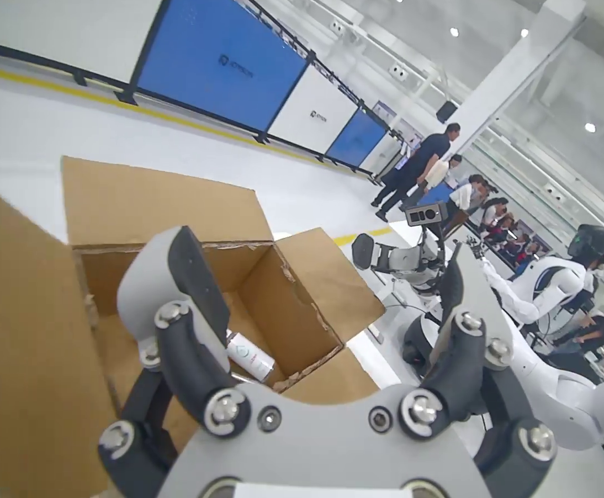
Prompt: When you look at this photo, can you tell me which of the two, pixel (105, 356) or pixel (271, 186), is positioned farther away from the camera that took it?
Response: pixel (271, 186)

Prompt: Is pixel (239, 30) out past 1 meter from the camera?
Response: yes

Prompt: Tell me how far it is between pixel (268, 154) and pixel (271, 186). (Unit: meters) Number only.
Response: 0.73

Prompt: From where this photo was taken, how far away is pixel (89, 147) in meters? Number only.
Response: 1.54

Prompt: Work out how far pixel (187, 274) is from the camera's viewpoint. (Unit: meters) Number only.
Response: 0.10

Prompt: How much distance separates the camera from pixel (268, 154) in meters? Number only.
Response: 3.25

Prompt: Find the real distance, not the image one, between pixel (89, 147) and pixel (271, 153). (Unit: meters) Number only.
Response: 2.10

